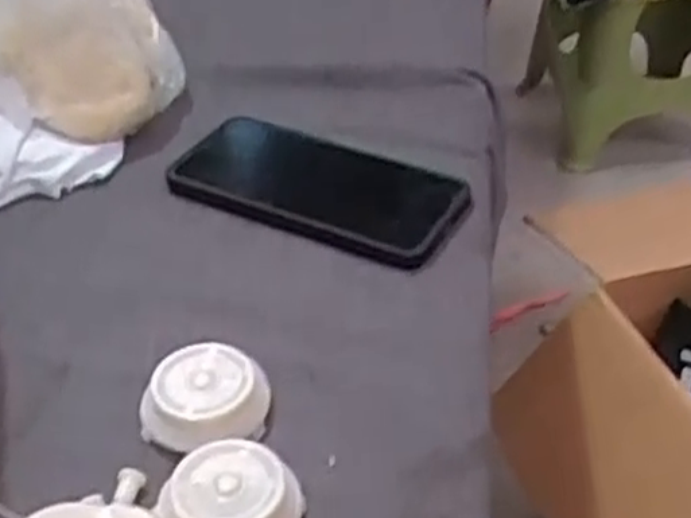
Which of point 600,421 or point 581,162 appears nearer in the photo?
point 600,421

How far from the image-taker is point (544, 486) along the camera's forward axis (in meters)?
0.939

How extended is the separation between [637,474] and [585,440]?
65 millimetres

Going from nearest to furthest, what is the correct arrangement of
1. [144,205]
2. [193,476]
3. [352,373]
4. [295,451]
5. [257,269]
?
1. [193,476]
2. [295,451]
3. [352,373]
4. [257,269]
5. [144,205]

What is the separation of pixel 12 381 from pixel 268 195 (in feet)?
0.558

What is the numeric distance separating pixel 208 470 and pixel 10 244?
0.715 ft

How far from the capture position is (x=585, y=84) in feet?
5.993

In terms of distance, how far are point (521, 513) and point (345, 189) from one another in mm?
776

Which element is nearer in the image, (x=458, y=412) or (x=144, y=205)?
(x=458, y=412)

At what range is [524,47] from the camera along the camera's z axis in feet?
6.788

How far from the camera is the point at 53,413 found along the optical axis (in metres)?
0.431

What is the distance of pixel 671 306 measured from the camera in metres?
1.080

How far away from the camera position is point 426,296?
19.37 inches

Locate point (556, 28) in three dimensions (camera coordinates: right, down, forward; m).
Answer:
(0.464, -0.505, 2.092)

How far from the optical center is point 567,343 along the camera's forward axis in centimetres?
99.1

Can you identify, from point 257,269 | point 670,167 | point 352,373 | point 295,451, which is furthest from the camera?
point 670,167

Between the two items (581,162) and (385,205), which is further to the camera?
(581,162)

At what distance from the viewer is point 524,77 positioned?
217.9cm

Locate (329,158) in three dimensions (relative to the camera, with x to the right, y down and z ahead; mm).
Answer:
(-10, -60, 574)

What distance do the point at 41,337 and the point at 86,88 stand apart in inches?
7.39

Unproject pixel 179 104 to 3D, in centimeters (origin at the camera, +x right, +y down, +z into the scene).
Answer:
(-11.0, -10.3, 63.7)

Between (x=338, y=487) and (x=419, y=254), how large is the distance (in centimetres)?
15.1

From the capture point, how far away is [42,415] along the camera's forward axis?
1.412 feet
